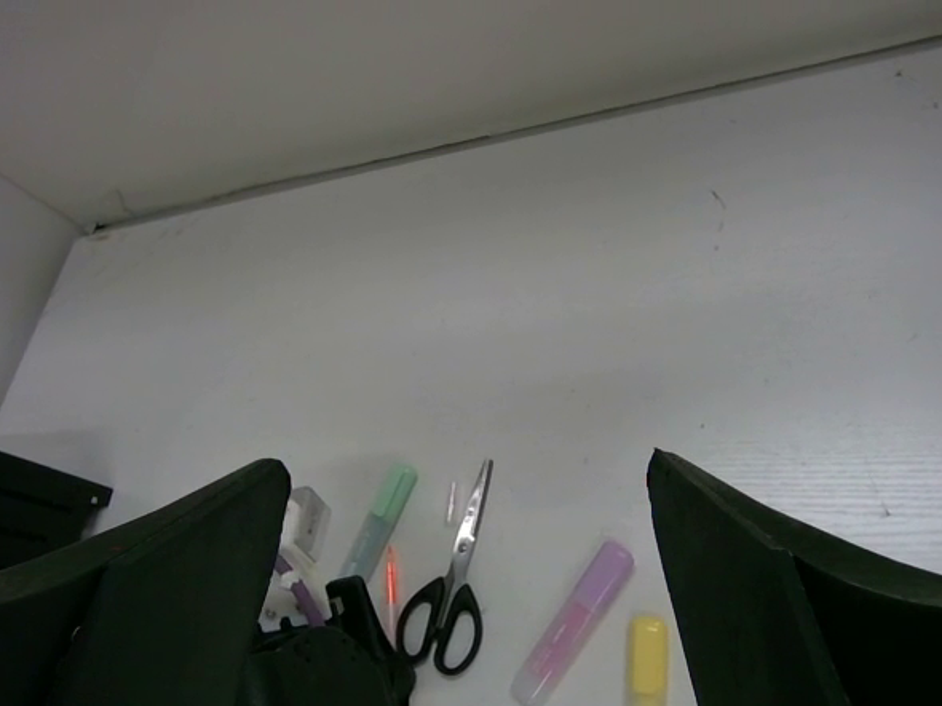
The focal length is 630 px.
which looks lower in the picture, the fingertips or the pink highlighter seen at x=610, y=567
The pink highlighter seen at x=610, y=567

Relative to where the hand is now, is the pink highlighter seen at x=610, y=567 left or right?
Right

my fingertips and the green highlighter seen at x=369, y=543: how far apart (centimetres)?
36.8 cm

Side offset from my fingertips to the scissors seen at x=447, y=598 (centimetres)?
Left: 2.4 cm

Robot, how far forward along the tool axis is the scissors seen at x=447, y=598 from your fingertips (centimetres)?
9.5 cm

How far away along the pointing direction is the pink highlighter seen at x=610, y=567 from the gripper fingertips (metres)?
0.093 m

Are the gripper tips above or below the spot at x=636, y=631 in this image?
Above

